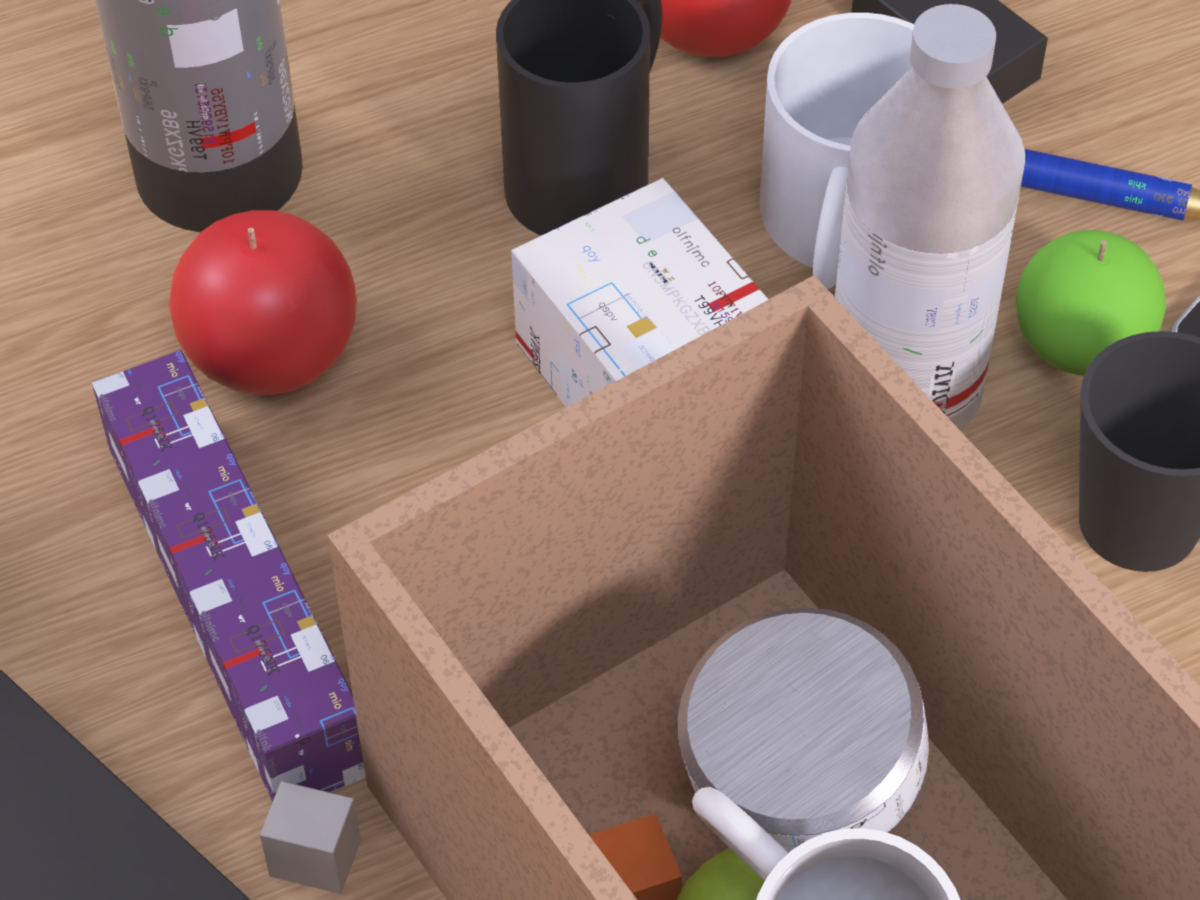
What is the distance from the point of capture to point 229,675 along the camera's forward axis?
984mm

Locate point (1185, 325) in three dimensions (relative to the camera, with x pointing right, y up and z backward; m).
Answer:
(0.251, 0.053, -1.130)

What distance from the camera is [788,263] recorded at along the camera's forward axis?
3.815ft

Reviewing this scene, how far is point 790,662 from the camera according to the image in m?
0.914

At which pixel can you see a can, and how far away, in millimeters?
(806, 725), 901 millimeters

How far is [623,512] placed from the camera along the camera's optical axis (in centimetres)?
95.5

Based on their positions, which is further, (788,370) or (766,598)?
(766,598)

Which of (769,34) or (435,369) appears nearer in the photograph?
(435,369)

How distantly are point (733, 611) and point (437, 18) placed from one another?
362 mm

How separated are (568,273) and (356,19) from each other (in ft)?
0.800

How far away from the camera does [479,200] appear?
118.6 cm

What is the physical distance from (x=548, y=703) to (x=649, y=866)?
0.310ft

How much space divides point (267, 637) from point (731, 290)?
0.237 m

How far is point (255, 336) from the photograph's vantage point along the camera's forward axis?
1.070m

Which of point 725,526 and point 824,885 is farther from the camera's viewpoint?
point 725,526

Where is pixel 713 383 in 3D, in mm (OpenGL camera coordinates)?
(40, 23, -928)

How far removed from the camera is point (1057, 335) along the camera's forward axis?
1.091 metres

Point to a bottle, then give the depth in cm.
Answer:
(934, 211), 98.6 cm

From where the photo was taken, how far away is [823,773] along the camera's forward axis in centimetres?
89.2
